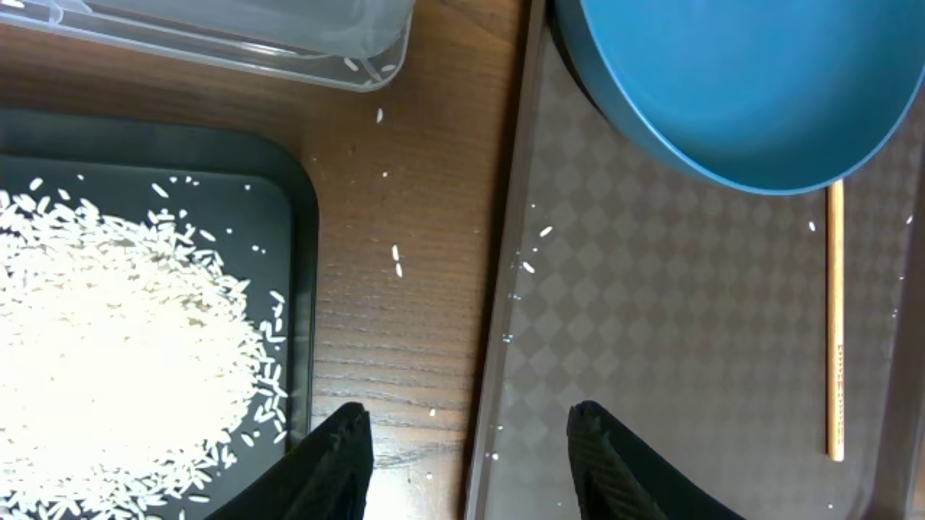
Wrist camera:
Along the approach direction, how far must the gripper still advance to reach the wooden stick at pixel <833, 298> in millimetres? A rough figure will do. Return JSON.
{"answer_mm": 171}
left or right of the jaws: the wooden stick at pixel <833, 298>
Return JSON.
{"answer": "right"}
I'm aiming for the black tray at pixel <249, 197>: left or right from here? Return JSON.
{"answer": "left"}
In the gripper's frame, what's the up/down move from the current aim to the black tray at pixel <249, 197> in millimetres? A rough figure will do. Return JSON. Count up as positive.
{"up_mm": 14}
